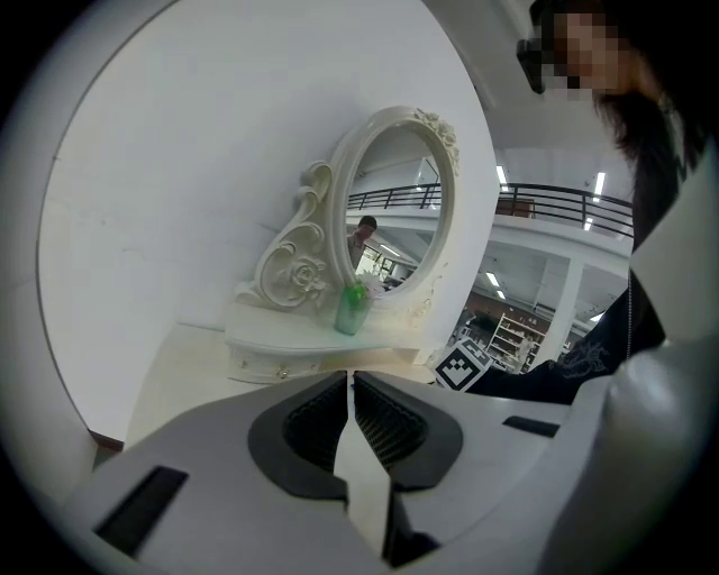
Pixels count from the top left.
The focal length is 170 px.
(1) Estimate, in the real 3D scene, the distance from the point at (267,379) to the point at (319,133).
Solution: 52.3 centimetres
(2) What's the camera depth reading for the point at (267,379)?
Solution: 24.4 centimetres
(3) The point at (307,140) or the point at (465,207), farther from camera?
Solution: The point at (465,207)
